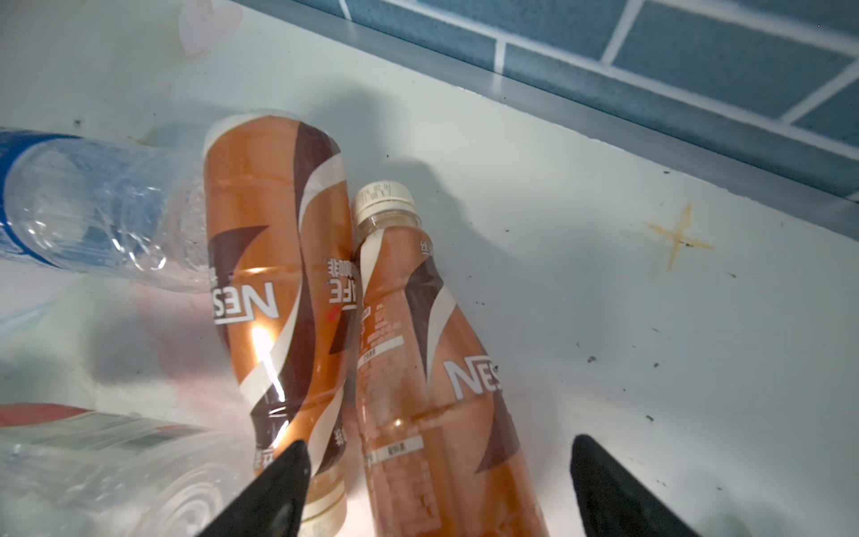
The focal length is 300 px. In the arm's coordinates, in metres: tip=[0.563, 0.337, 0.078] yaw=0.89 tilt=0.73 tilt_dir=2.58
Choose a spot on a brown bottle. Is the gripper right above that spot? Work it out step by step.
Brown bottle: pixel (448, 482)
Going straight down, the gripper lands at: (433, 454)
Gap right in the picture ≈ 0.005 m
Gap up in the picture ≈ -0.006 m
Picture right, in the arm's axes = (cos(yaw), sin(yaw)) = (cos(0.89), sin(0.89)) = (0.629, 0.777)
Picture up, in the arm's axes = (-sin(yaw), cos(yaw)) = (-0.777, 0.629)
Move = gap right * picture right + gap up * picture up = 0.005 * (0.629, 0.777) + (-0.006) * (-0.777, 0.629) = (0.008, 0.000) m
New position = tip + move = (0.563, 0.337) + (0.008, 0.000) = (0.571, 0.337) m
Distance to move = sqrt(0.008^2 + 0.000^2) = 0.008 m
Lined up (within 0.02 m)? 0.008 < 0.02, so yes
